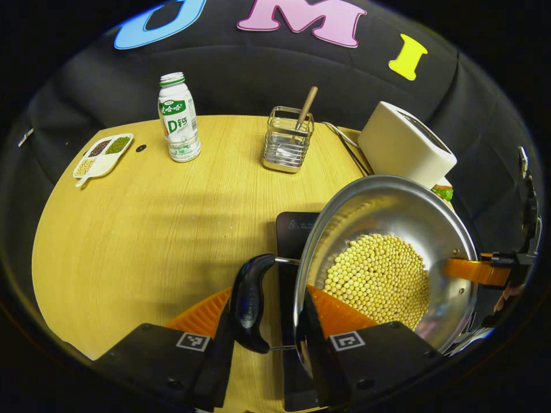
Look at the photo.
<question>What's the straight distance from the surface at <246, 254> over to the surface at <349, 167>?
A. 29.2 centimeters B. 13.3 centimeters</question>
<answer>A</answer>
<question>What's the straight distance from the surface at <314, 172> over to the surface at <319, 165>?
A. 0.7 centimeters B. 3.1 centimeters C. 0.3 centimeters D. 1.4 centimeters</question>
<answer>B</answer>
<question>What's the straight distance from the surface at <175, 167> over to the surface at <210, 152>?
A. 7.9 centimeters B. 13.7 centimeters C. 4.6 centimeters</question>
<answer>A</answer>
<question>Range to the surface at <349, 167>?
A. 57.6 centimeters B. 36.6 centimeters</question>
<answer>B</answer>
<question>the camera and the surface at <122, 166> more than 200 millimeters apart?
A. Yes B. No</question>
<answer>A</answer>
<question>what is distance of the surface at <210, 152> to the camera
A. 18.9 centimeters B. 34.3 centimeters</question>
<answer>B</answer>
